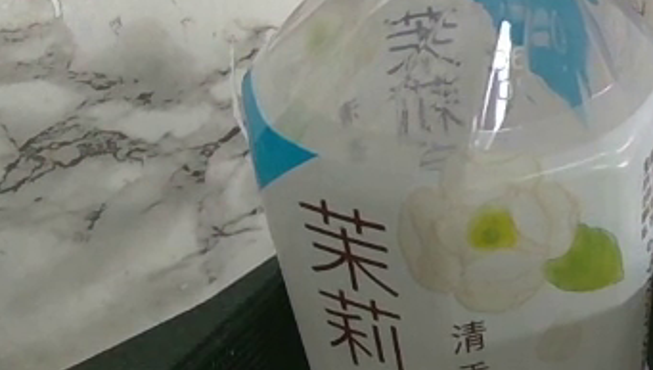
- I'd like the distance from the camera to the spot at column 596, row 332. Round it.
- 11 cm
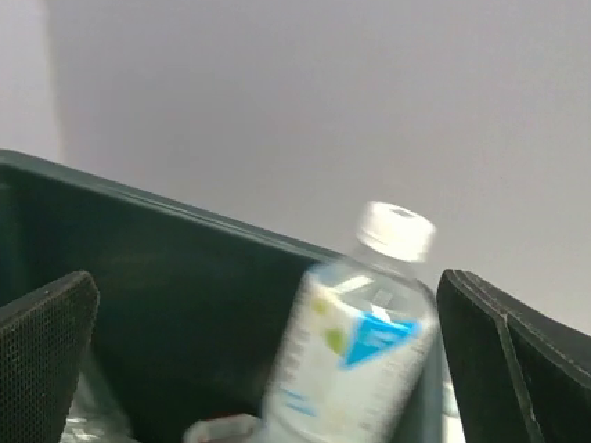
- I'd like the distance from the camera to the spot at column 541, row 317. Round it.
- 11 cm
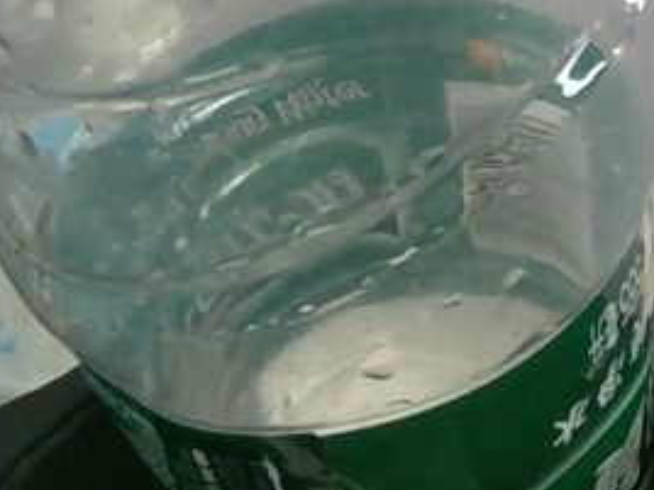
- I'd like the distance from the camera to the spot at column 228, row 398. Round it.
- 10 cm
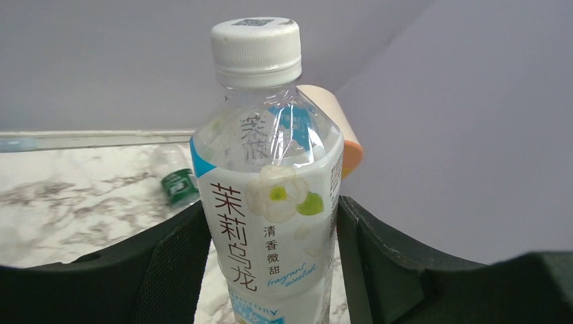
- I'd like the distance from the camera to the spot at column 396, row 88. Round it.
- 83 cm
